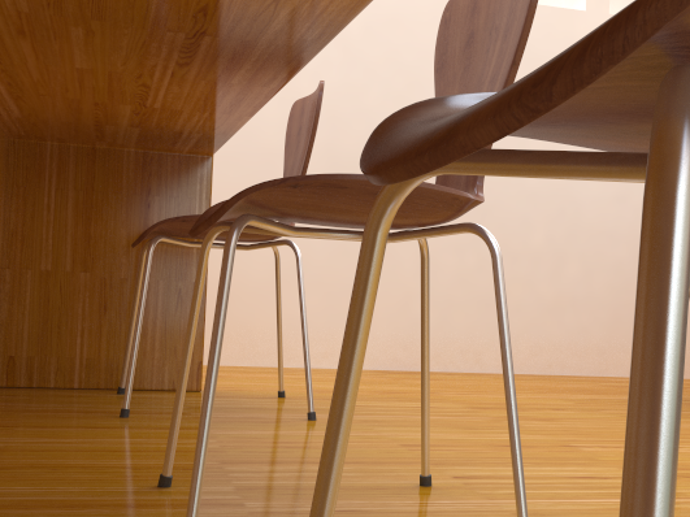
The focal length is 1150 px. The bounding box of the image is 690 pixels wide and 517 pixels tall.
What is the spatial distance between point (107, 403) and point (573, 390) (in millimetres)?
1375

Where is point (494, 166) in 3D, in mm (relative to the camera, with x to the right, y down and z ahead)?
(65, -40, 499)

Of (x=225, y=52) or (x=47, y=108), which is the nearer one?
(x=225, y=52)

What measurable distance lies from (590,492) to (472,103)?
115cm

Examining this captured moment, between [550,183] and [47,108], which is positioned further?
[550,183]

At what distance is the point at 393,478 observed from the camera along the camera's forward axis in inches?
65.8

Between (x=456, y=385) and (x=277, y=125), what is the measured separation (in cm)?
98

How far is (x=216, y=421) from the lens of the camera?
7.33ft

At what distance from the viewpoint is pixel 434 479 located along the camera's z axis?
167 centimetres

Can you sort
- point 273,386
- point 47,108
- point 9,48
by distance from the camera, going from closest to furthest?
point 9,48 < point 47,108 < point 273,386

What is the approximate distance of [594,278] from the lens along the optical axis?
377 cm

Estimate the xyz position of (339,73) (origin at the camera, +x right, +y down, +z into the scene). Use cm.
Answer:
(-1, -57, 361)

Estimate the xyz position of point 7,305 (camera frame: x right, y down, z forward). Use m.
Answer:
(-0.75, 0.11, 2.67)

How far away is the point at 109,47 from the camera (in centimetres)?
147

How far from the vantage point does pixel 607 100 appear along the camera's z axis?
14.7 inches

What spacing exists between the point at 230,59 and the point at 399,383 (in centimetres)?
182

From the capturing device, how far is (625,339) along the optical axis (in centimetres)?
380

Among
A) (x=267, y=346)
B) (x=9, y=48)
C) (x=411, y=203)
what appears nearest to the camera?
(x=411, y=203)

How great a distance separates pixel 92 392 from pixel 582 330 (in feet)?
5.76

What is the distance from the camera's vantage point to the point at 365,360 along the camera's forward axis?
142 inches

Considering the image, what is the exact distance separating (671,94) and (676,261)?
45 mm

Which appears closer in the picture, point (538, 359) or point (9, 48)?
point (9, 48)

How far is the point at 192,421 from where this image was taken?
2218 millimetres
